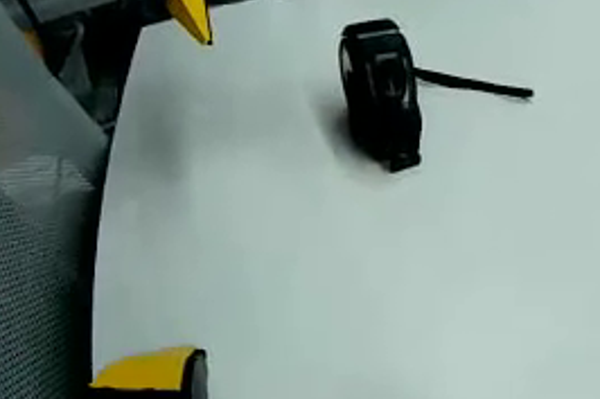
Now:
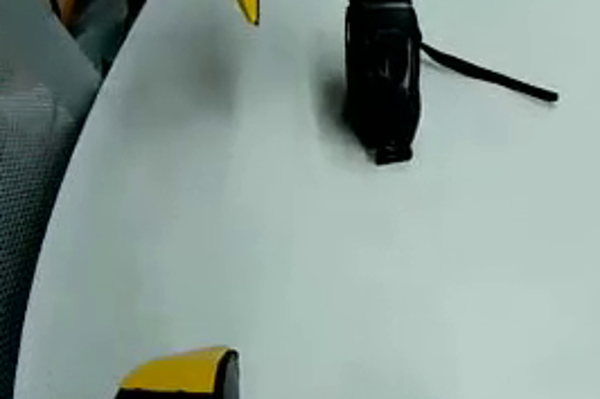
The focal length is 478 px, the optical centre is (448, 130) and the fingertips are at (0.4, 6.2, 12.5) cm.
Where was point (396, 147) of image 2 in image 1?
[409, 154]
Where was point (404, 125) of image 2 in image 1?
[410, 134]
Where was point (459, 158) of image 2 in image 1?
[458, 158]
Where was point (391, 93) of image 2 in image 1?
[395, 109]
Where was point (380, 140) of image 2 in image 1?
[390, 151]
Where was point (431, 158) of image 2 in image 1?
[434, 164]
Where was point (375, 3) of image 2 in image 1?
[367, 33]
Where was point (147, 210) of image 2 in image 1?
[189, 244]
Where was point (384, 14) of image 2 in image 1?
[378, 41]
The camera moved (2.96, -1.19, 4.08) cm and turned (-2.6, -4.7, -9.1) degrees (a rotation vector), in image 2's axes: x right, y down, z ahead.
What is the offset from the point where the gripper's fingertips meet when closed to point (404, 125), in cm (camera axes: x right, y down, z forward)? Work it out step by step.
In image 1: (410, 134)
Lens distortion: small
Without the rotation = (410, 134) rotated by (2.6, 4.7, 9.1) degrees = (451, 109)
Parallax in x = 451 - 404 = 47 px
Pixels from centre = 451 - 448 = 3 px
Depth = (focal length * move right - pixels from centre * move ahead) / parallax = (478 * 2.96 - 3 * 4.08) / 47 = (1414.88 - 12.24) / 47 = 1402.64 / 47 = 29.8 cm
Right of the camera = (x - centre x) * depth / focal length = (404 - 448) * 29.8 / 478 = -2.7 cm
Down from the camera = (y - centre y) * depth / focal length = (125 - 130) * 29.8 / 478 = -0.3 cm
Offset = (right, down, depth) - fingertips = (-2.7, -0.3, 29.8) - (0.4, 6.2, 12.5) = (-3.1, -6.5, 17.3) cm
Between the fingers? no
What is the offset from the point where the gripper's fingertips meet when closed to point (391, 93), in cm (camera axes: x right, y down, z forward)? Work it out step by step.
In image 1: (395, 109)
Lens distortion: small
Without the rotation = (395, 109) rotated by (2.6, 4.7, 9.1) degrees = (440, 82)
Parallax in x = 440 - 391 = 49 px
Pixels from centre = 440 - 448 = -8 px
Depth = (focal length * move right - pixels from centre * move ahead) / parallax = (478 * 2.96 - (-8) * 4.08) / 49 = (1414.88 - (-32.64)) / 49 = 1447.52 / 49 = 29.5 cm
Right of the camera = (x - centre x) * depth / focal length = (391 - 448) * 29.5 / 478 = -3.5 cm
Down from the camera = (y - centre y) * depth / focal length = (93 - 130) * 29.5 / 478 = -2.3 cm
Offset = (right, down, depth) - fingertips = (-3.5, -2.3, 29.5) - (0.4, 6.2, 12.5) = (-3.9, -8.5, 17.0) cm
Between the fingers? no
